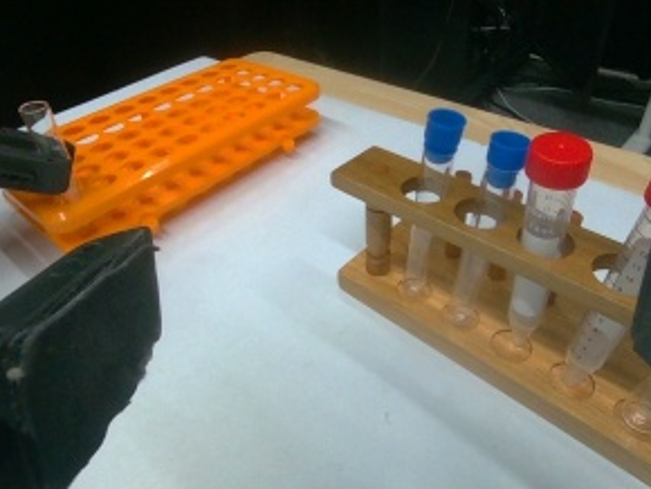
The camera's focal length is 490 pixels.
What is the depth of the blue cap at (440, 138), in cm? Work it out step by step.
Actual size ≈ 2.2 cm
Edges: (434, 162), (449, 110)
Size in pixels = √((449 − 434)² + (162 − 110)²) = 54 px
Distance = focal length × actual size / size in pixels = 490 × 2.2 / 54 = 20.0 cm
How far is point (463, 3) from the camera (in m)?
1.51
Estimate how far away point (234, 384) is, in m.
0.25
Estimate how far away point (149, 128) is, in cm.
37.6
